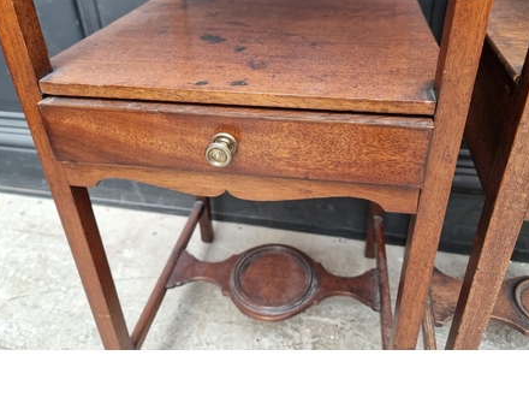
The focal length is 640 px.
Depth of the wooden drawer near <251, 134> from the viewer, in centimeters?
46 cm.

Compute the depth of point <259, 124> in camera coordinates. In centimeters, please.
46 cm.

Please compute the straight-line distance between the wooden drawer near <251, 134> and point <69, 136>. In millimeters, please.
144 mm.

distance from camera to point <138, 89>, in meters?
0.46 m.

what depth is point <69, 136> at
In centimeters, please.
49 cm.

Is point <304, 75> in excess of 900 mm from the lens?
No.

